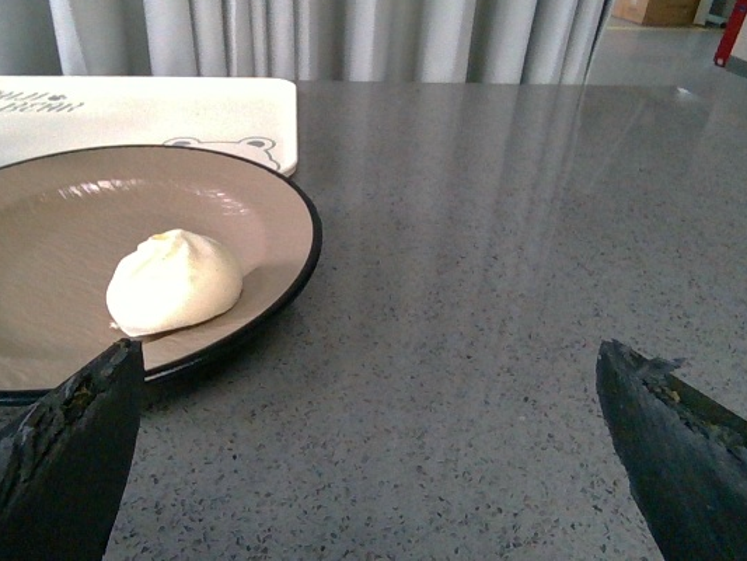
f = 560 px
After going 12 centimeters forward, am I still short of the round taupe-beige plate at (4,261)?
Yes.
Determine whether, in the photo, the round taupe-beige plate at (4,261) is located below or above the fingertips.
Above.
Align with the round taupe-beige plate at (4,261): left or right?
left
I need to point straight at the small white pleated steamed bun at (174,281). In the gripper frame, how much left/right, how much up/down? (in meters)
0.065 left and 0.064 down
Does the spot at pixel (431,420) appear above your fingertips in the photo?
No.
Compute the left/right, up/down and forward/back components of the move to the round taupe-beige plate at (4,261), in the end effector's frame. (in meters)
0.176 left, 0.097 down and 0.178 forward
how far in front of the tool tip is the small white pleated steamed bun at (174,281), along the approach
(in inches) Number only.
4.5
